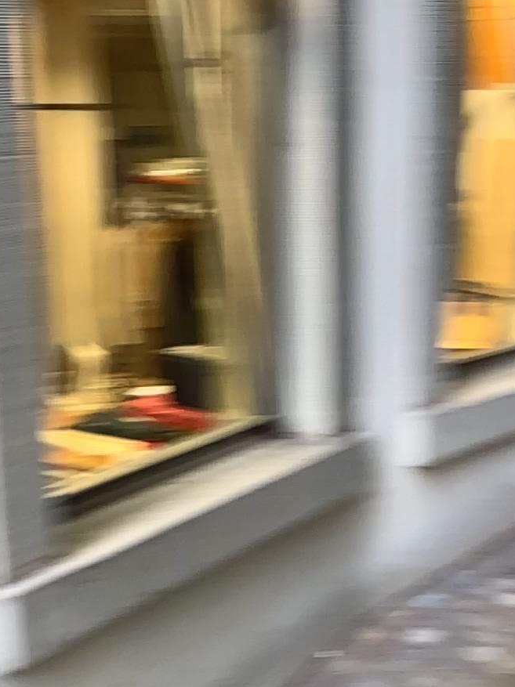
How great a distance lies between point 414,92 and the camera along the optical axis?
10.5ft

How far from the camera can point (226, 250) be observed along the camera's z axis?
2.82m

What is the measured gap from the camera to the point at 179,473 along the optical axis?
2649 mm

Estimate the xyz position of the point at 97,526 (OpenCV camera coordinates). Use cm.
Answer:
(-30, 34, 233)

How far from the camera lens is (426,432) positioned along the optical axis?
3.36 meters

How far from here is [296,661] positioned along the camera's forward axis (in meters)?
2.90

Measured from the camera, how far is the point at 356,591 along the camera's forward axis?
10.4 feet

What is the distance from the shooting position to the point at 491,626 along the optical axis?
300 centimetres

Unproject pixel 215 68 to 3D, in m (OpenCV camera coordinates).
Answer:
(-0.09, -0.60, 2.77)

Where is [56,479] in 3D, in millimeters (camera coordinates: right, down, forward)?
(-401, 271, 2485)

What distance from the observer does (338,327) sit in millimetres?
3052

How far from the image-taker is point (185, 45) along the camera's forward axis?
283 cm
